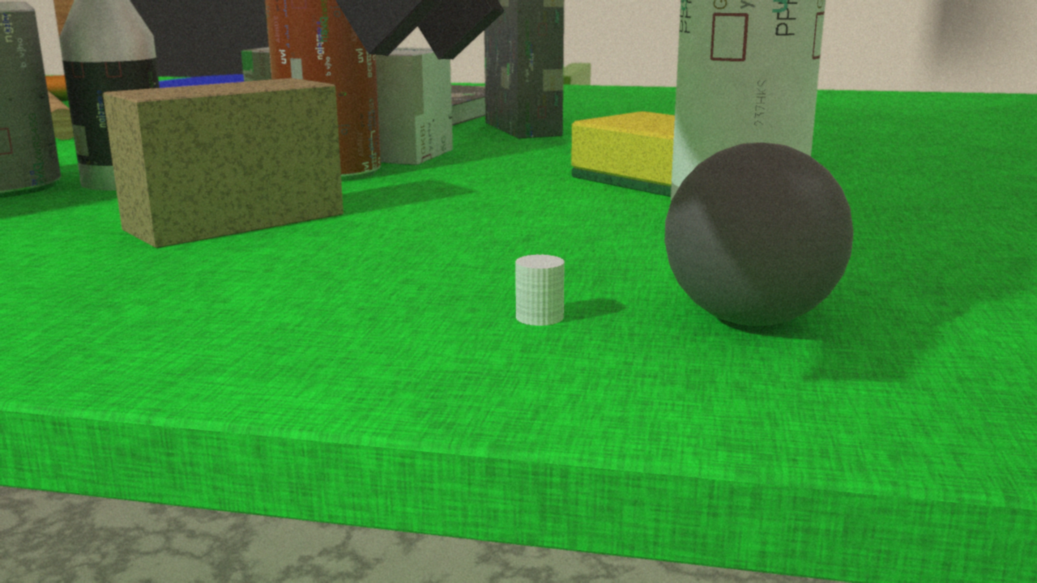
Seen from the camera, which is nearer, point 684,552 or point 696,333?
point 684,552

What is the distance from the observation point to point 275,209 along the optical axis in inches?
19.23

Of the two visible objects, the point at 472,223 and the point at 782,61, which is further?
the point at 472,223

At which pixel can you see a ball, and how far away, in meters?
(758, 234), 0.313 meters

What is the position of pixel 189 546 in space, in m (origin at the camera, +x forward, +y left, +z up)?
(1.663, 0.579, -0.449)

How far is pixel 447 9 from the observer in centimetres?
24.0

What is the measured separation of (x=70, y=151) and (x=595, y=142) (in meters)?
0.401

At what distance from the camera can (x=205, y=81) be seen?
1076mm

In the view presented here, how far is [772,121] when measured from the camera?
423 mm

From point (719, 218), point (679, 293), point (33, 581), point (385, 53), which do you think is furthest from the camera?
point (33, 581)

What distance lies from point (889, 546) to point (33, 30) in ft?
1.779

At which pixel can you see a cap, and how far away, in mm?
(539, 290), 347 mm

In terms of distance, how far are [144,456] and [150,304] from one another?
109 mm

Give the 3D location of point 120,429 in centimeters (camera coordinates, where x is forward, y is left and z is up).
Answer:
(28.1, 11.9, -4.1)

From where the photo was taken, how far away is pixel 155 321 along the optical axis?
0.356m

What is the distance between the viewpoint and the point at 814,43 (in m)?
0.422

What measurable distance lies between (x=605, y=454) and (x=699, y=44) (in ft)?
0.777

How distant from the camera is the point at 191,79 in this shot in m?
1.075

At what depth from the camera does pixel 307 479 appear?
27.3 centimetres
